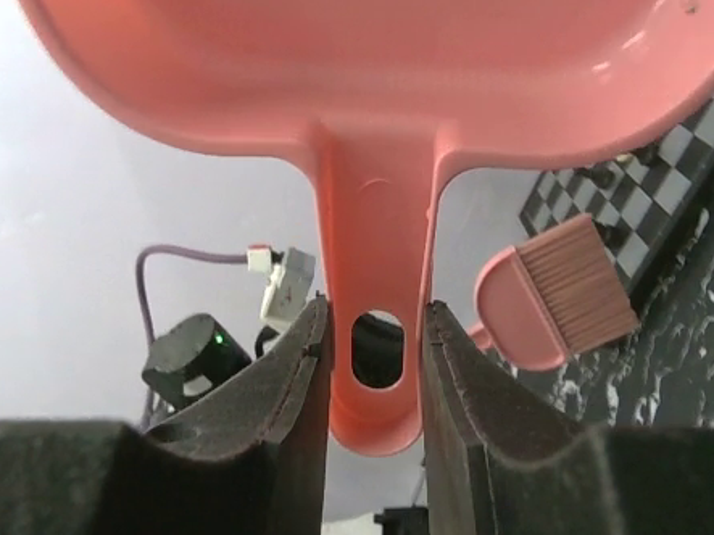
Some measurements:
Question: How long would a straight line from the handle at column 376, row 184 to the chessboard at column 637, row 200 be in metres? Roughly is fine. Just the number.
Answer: 0.57

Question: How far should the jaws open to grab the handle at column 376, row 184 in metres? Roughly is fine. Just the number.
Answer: 0.02

